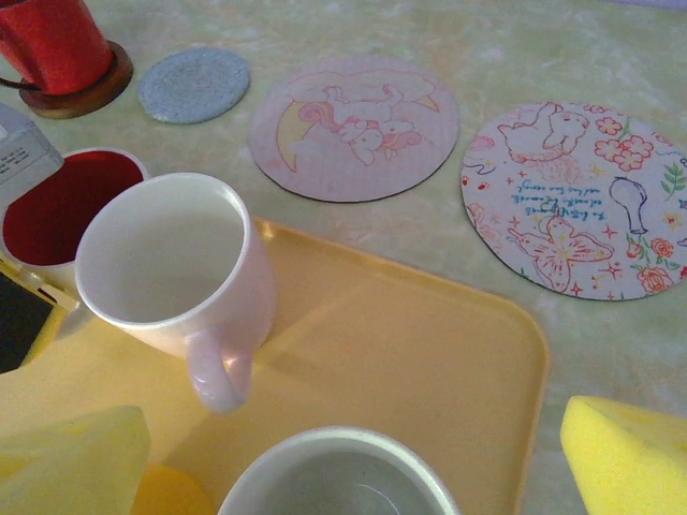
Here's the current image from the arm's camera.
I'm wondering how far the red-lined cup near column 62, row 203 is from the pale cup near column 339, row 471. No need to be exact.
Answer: Approximately 0.24 m
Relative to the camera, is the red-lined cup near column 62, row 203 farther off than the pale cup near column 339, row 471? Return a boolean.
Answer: True
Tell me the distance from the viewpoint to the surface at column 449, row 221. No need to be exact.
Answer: Approximately 0.31 m
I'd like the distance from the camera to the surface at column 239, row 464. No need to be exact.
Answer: Approximately 0.23 m
